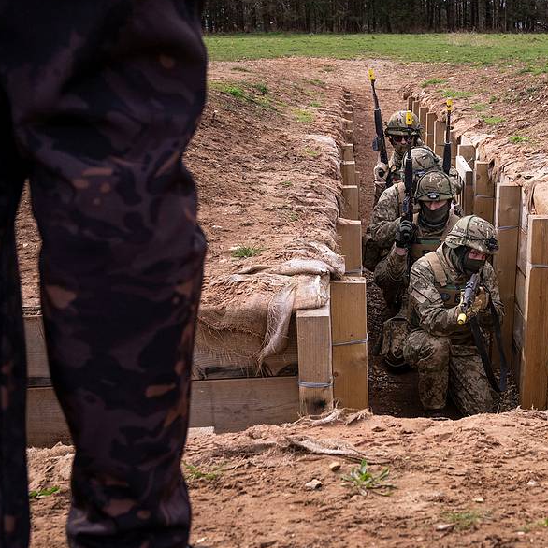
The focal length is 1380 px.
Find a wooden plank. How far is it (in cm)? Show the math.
Position in the image: (204, 408)
Edge pixels: (26, 419), (298, 398)
Span in pixels = sqrt((298 - 26)^2 + (419 - 398)^2) = 273 px
Real span: about 73.1 cm
Depth = focal length * real span / span in pixels = 1380 * 73.1 / 273 = 369.5 cm
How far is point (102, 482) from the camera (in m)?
2.143
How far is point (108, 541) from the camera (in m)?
2.164
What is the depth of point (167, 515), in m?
2.171
